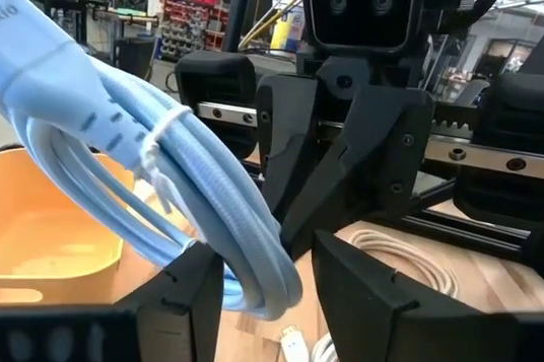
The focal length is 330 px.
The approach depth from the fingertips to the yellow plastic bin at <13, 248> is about 19.2 centimeters.
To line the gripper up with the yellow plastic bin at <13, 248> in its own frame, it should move 24.3 centimeters to the left and 11.8 centimeters down.
